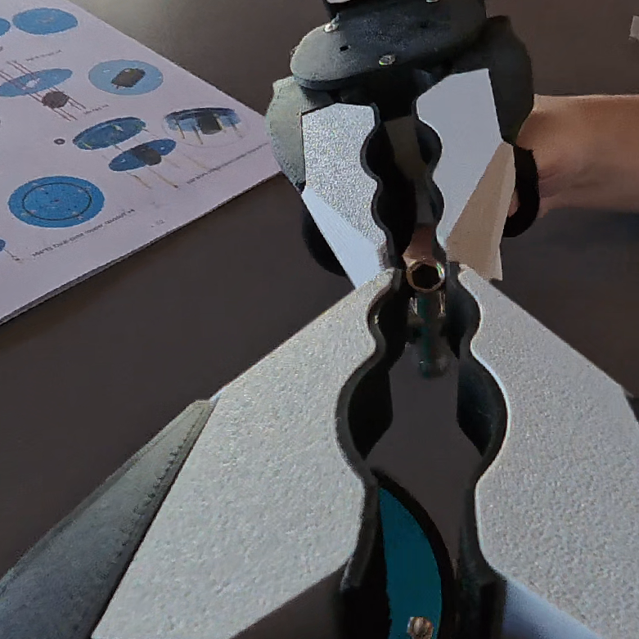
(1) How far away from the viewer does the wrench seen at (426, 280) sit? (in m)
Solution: 0.144 m
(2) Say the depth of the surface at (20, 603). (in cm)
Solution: 7.4 cm
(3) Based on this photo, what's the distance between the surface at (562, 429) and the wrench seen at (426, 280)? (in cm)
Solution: 6.4 cm
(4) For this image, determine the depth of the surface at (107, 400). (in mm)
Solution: 264 mm
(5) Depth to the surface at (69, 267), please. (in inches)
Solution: 12.1 in
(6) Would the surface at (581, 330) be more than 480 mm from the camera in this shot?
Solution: No
